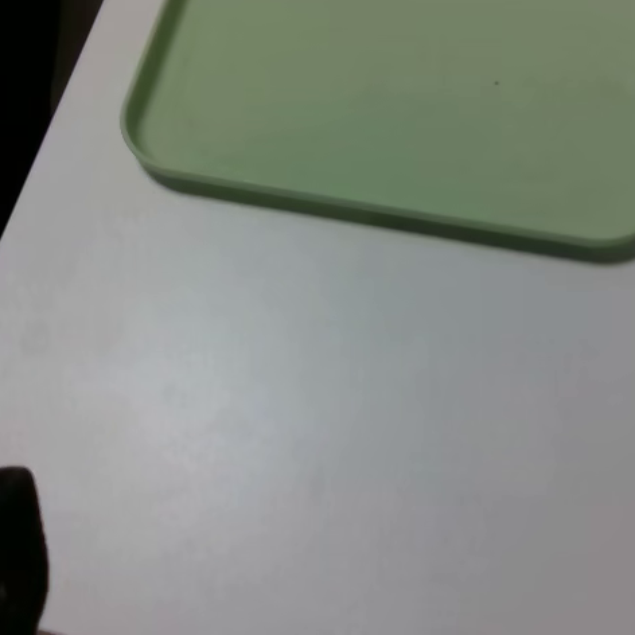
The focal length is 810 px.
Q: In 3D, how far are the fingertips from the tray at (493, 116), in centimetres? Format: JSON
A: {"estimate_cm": 31.1}
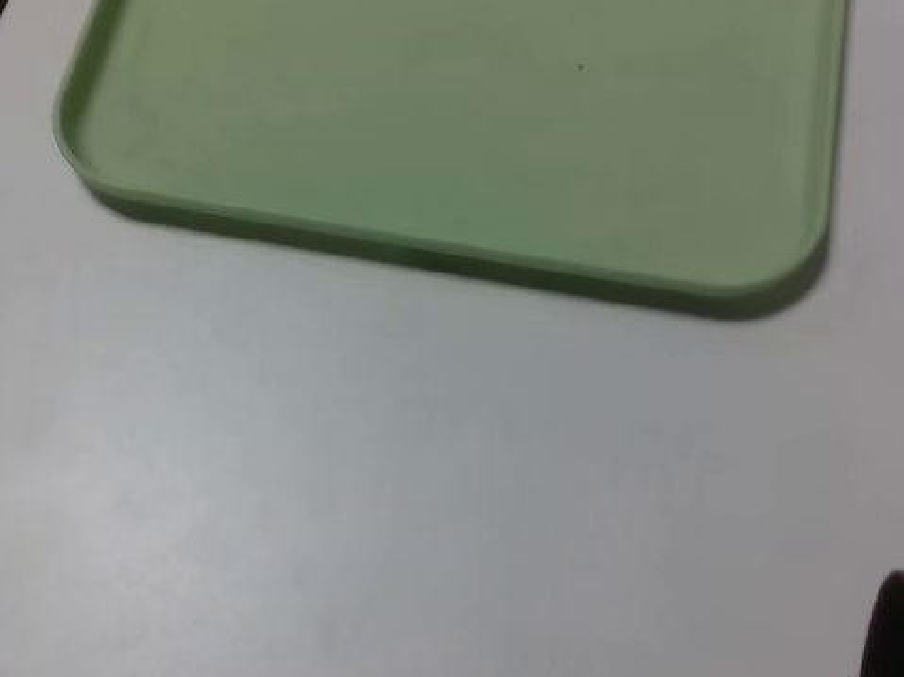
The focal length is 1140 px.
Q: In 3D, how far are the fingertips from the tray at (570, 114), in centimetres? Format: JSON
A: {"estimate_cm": 31.1}
